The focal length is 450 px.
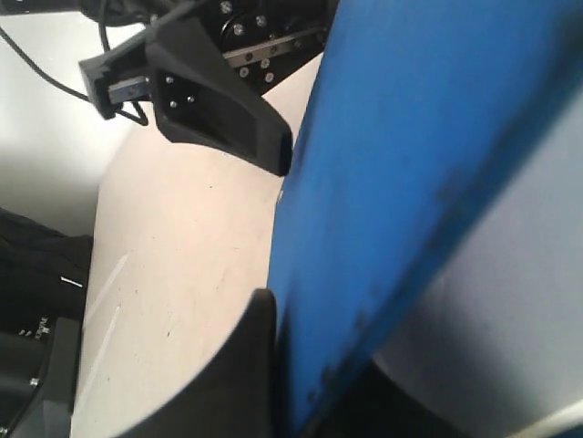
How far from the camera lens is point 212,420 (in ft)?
0.205

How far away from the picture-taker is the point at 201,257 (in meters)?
0.338

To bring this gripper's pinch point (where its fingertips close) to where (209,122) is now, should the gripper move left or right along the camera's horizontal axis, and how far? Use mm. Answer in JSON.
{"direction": "left", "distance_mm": 35}

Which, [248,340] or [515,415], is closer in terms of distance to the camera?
[248,340]

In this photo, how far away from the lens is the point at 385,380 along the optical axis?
0.076 meters

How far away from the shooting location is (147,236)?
1.544ft

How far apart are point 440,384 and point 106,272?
48.4 centimetres

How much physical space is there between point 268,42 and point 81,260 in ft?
1.655

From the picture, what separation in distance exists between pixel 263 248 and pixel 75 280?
0.411 meters

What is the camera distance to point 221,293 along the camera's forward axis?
0.289m

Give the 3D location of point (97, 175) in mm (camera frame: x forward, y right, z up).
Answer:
(831, -353, 45)

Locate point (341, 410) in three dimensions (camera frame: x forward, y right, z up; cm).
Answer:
(6.7, 0.8, -3.1)

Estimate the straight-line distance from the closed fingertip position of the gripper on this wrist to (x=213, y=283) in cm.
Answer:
19.2

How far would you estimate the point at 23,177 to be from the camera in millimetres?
782

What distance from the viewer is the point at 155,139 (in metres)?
0.631

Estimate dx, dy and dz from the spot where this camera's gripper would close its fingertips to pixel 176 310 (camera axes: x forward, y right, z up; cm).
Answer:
(21.5, -8.4, -5.0)

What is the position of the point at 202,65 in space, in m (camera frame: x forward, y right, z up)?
(0.171, -0.033, 0.051)

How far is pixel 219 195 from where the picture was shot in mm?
361

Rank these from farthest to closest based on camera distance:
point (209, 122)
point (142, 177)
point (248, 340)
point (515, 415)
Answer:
point (142, 177)
point (209, 122)
point (515, 415)
point (248, 340)

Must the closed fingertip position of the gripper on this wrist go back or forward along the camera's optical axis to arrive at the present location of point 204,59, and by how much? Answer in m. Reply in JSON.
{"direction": "forward", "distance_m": 0.052}

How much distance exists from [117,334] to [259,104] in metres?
0.332

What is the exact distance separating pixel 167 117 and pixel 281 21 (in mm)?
72

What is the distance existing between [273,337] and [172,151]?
1.539 ft

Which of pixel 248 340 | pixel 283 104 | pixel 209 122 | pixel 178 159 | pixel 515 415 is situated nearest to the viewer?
pixel 248 340

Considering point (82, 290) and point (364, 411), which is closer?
point (364, 411)

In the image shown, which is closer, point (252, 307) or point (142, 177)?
point (252, 307)

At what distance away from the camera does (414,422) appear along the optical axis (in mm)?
64
